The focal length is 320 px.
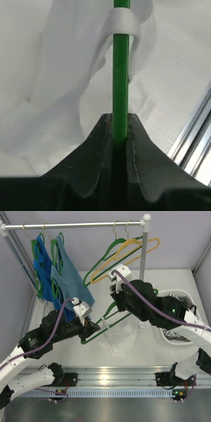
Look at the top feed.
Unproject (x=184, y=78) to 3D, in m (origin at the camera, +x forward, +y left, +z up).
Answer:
(0.497, -0.122, 0.043)

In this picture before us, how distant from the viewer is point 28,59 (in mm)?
471

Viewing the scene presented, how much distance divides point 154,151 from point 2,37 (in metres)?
0.43

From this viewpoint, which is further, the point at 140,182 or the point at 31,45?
the point at 31,45

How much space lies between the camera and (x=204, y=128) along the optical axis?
0.48 m

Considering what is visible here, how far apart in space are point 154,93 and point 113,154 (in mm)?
388

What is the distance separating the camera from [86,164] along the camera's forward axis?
3.53 inches

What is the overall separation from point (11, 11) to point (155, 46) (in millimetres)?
229

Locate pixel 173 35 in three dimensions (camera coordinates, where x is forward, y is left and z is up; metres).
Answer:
(0.516, -0.111, 0.113)

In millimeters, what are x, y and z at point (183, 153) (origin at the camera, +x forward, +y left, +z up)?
(463, -111, -68)

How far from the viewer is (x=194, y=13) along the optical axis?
0.53 metres

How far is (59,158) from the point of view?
0.44 m

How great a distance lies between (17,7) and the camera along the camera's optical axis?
49.2 centimetres

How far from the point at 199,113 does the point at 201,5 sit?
195 millimetres

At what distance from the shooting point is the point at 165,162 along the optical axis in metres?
0.09

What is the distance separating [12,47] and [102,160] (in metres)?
0.41

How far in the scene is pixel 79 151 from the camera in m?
0.10

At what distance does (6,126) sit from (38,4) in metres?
0.20

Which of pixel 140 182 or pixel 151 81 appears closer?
pixel 140 182

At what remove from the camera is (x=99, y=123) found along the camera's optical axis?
0.13 metres
